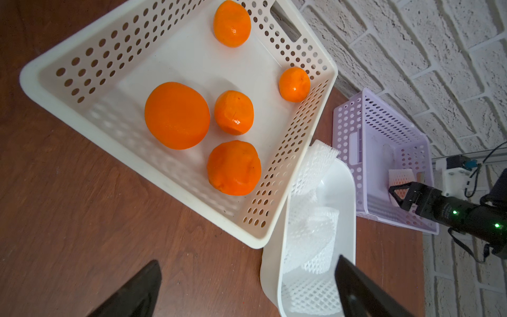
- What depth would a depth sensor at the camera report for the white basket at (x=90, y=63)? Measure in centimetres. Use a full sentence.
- From the lens, the white basket at (x=90, y=63) is about 17.3 centimeters away.
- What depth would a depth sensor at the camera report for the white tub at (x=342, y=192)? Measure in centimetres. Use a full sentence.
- From the lens, the white tub at (x=342, y=192) is about 34.5 centimeters away.
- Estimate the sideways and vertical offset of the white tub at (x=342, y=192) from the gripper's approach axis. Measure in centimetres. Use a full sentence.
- The sideways and vertical offset from the gripper's axis to the white tub at (x=342, y=192) is 18.1 centimeters right and 11.4 centimeters down.
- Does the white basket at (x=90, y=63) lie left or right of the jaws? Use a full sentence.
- The white basket at (x=90, y=63) lies to the gripper's left.
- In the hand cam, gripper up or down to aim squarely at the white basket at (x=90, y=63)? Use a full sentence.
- In this camera frame, the fingers aim at the white basket at (x=90, y=63) once they move up.
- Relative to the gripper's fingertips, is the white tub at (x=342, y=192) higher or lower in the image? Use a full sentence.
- In the image, the white tub at (x=342, y=192) appears higher than the gripper's fingertips.
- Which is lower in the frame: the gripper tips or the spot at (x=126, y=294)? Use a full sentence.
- The spot at (x=126, y=294) is lower in the frame.
